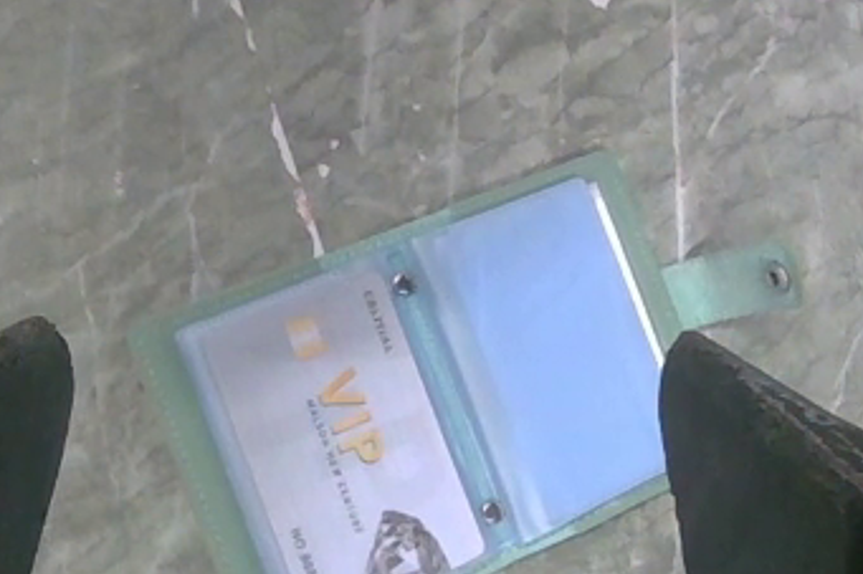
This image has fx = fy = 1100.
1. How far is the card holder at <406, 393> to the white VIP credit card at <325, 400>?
0.024 metres.
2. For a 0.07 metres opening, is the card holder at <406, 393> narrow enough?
Nope.
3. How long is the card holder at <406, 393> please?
0.160 metres.
